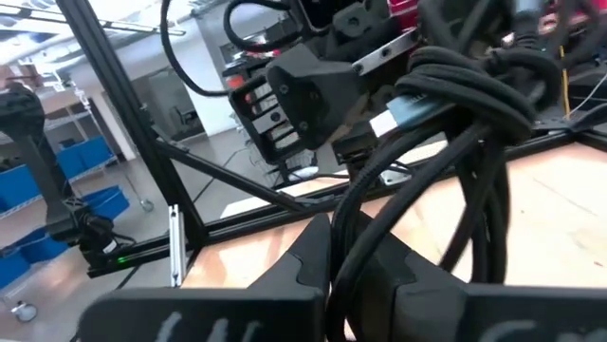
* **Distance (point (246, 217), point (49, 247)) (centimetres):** 297.7
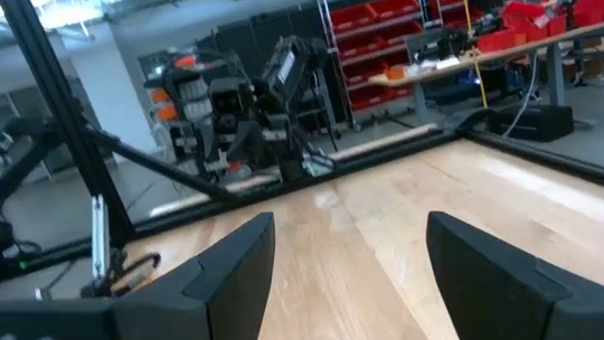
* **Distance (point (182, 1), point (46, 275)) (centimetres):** 420.5
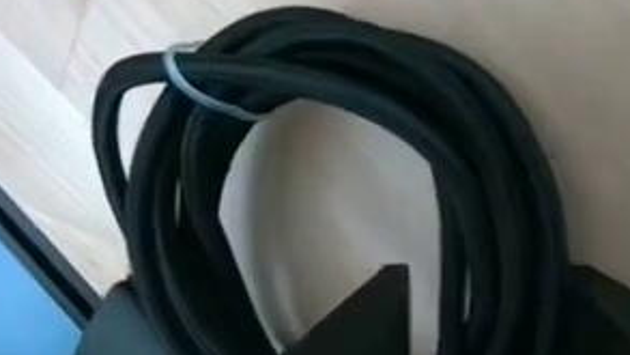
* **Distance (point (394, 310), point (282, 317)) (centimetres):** 5.7
